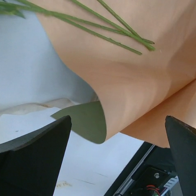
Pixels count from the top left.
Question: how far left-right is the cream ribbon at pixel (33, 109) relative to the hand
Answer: 0.174m to the left, roughly.

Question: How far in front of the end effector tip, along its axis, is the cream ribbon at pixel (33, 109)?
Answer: 0.109m or so.

